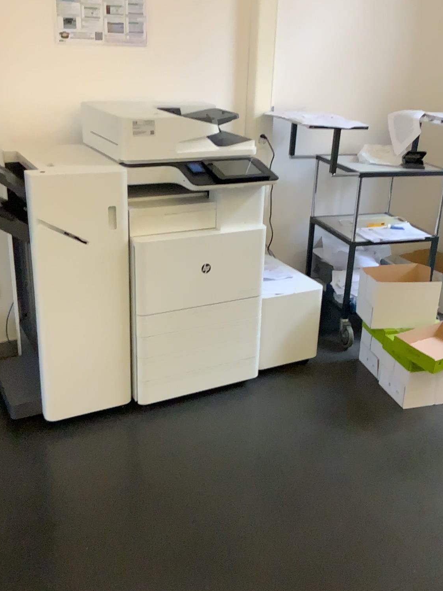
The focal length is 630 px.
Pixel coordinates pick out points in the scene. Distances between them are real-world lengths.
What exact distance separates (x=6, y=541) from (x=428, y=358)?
1.77m

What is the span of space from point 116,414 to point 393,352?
124 cm

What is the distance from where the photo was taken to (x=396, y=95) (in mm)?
3693

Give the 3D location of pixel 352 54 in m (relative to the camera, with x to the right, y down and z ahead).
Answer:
(0.72, -1.33, 3.43)

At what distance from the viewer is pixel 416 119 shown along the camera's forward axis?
3.37 m

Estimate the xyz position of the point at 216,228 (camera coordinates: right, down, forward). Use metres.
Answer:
(-0.02, -0.27, 2.52)

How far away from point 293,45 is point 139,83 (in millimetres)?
870

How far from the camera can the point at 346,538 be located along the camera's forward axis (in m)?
2.02

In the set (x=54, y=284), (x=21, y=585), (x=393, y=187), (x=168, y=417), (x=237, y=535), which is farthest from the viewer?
(x=393, y=187)

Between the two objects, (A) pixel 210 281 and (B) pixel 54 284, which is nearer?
(B) pixel 54 284

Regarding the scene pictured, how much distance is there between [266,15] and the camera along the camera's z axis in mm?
3058

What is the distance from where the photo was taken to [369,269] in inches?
121

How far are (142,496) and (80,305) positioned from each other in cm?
72

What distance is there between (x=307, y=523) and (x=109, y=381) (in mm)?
971

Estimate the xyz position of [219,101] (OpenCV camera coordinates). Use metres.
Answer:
(-0.01, -0.97, 3.13)

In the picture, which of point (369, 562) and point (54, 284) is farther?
point (54, 284)

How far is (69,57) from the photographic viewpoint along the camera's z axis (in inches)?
107

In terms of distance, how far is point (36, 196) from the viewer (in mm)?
2158

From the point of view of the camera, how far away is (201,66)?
9.98 ft

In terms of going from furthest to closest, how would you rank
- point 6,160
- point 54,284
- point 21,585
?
1. point 6,160
2. point 54,284
3. point 21,585

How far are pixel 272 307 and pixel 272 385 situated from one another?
0.36 metres

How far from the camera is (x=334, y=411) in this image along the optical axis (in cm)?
272

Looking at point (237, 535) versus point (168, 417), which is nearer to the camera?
point (237, 535)
